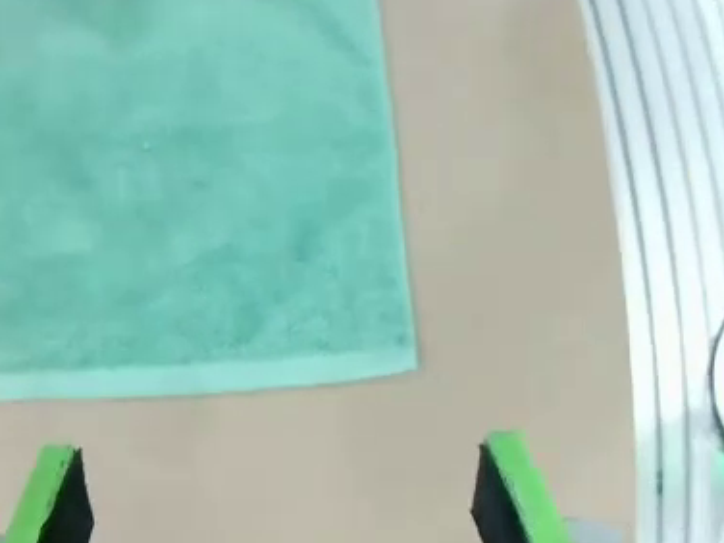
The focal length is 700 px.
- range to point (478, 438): 17 inches.
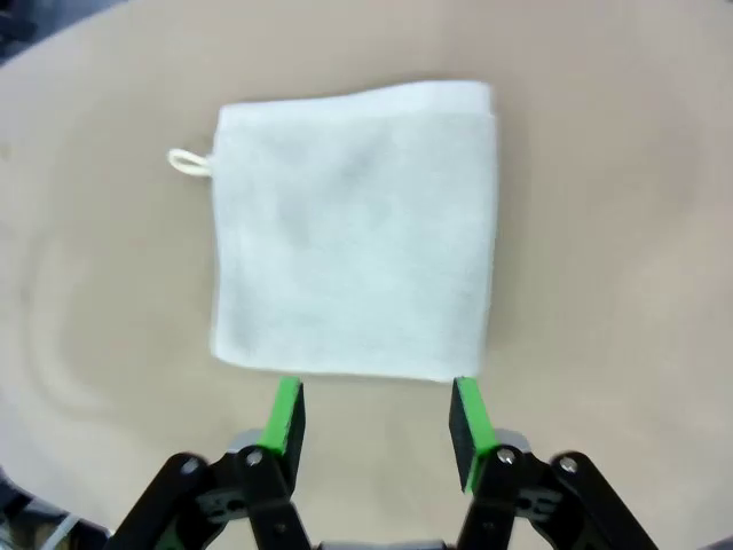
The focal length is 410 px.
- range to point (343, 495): 13 inches.
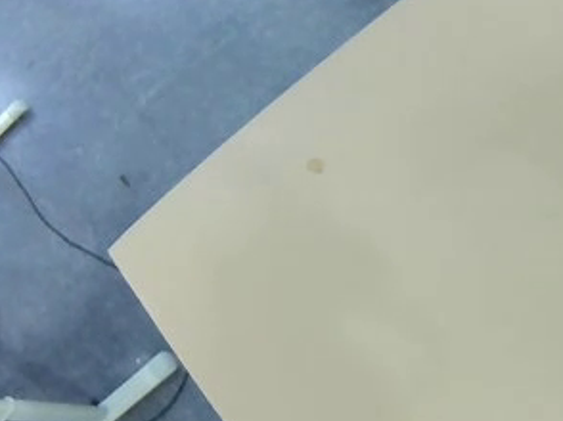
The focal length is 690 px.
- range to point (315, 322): 29 inches.
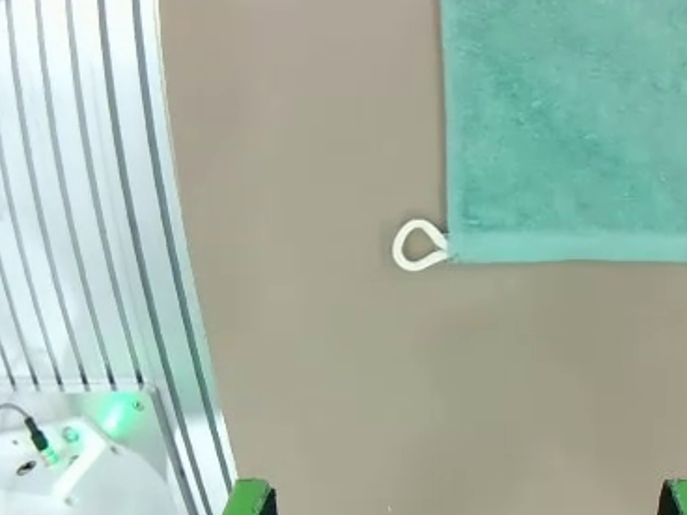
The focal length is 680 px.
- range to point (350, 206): 14 inches.
